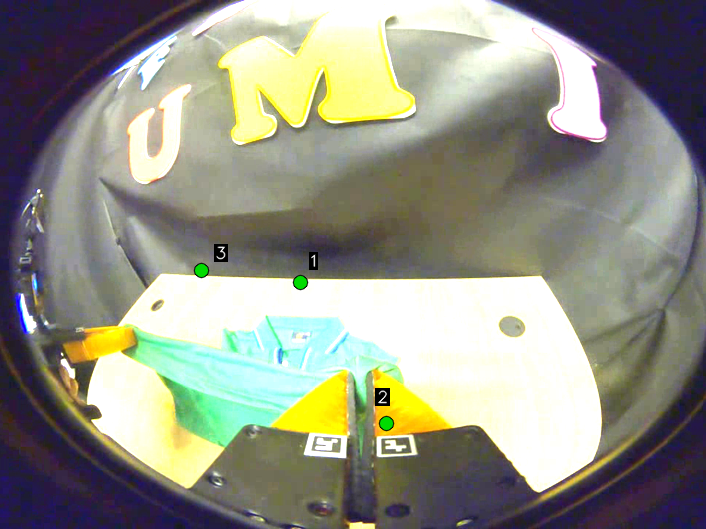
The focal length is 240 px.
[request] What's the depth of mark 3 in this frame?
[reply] 66 centimetres.
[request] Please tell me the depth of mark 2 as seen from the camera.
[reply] 8 centimetres.
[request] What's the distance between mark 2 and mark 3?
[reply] 77 centimetres.
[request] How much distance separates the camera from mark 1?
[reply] 51 centimetres.
